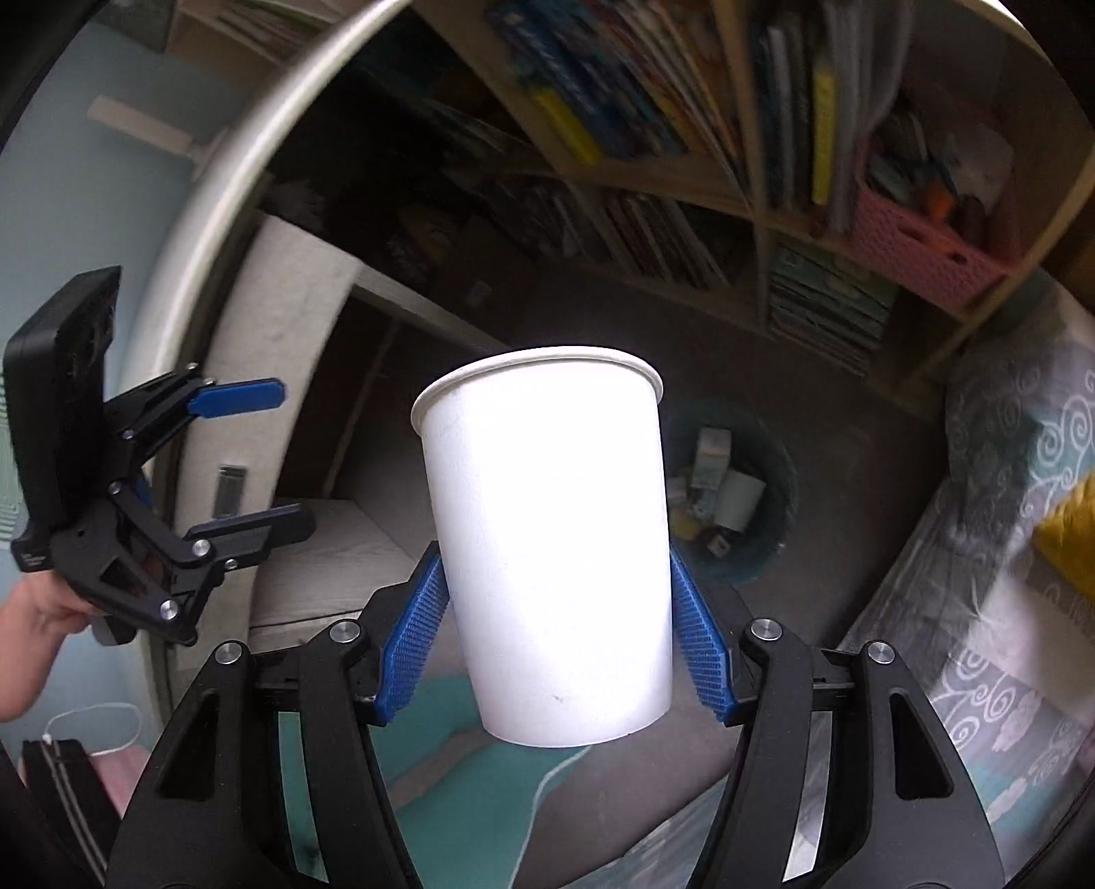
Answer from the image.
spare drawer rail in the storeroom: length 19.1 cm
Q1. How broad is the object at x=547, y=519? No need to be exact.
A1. I'd estimate 6 centimetres.

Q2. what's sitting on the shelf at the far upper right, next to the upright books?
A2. a pink plastic basket

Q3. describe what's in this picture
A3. A black gripper with blue pads holds a white cup above a dim room with bookshelves, a pink basket and a round bin of rubbish on the floor, while a second gripper is held by a hand at the left.

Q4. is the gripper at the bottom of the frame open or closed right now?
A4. partly open, closed on a cup

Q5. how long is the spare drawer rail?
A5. 19.1 cm

